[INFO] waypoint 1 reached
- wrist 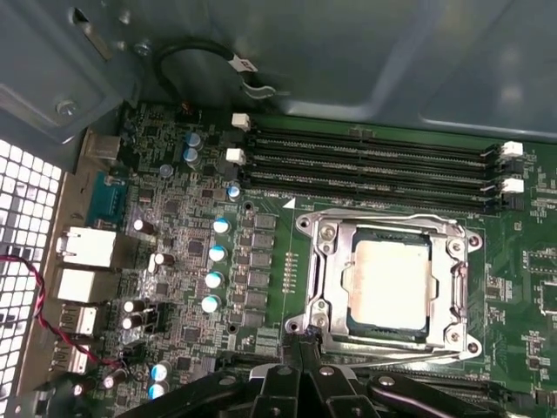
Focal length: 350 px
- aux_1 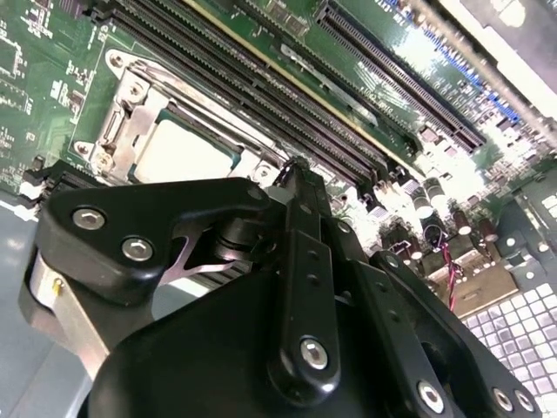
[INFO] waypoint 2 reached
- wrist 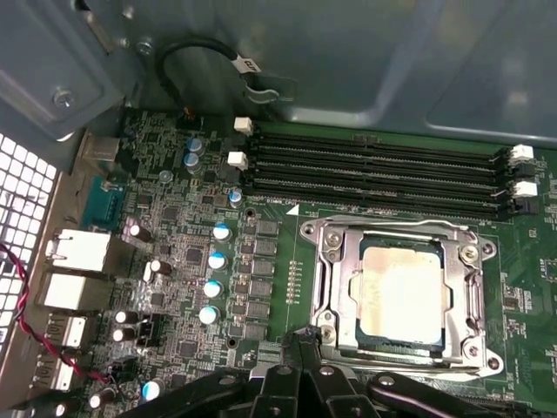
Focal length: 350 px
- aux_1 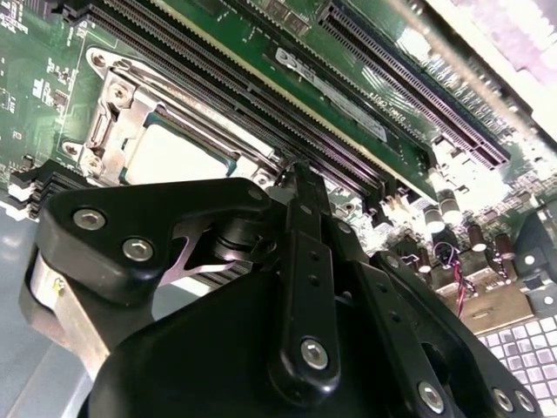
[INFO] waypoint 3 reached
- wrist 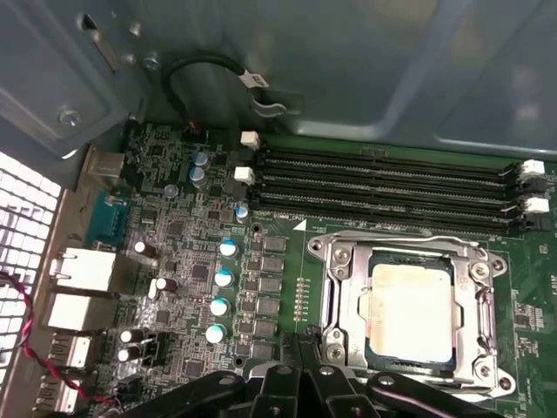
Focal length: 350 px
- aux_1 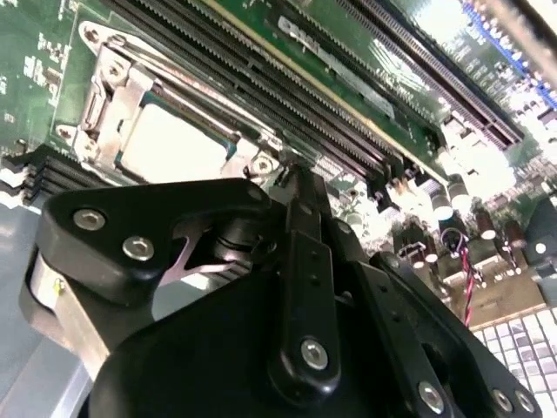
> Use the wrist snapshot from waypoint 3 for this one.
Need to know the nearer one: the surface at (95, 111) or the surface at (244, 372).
The surface at (95, 111) is nearer.
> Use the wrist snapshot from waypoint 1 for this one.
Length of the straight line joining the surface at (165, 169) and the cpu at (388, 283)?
Approximately 13.9 cm.
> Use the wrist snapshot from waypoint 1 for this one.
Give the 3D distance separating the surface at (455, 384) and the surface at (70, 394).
approx 19.5 cm
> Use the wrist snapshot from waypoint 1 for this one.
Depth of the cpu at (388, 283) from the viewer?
Its depth is about 18.0 cm.
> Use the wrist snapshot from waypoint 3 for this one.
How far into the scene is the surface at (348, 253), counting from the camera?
Roughly 17.7 cm.
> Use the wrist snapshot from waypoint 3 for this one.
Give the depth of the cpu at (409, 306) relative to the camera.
Maybe 16.6 cm.
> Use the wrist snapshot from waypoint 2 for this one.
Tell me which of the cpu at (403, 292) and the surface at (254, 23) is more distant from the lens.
That's the cpu at (403, 292).
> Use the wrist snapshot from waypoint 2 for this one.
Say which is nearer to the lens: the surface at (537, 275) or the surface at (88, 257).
The surface at (88, 257) is closer.
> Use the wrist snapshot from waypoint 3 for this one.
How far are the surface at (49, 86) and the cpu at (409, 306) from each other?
About 17.3 cm apart.
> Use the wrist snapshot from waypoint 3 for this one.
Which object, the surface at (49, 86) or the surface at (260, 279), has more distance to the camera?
The more distant is the surface at (260, 279).
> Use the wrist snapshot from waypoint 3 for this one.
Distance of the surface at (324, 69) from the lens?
Estimated at 15.2 cm.
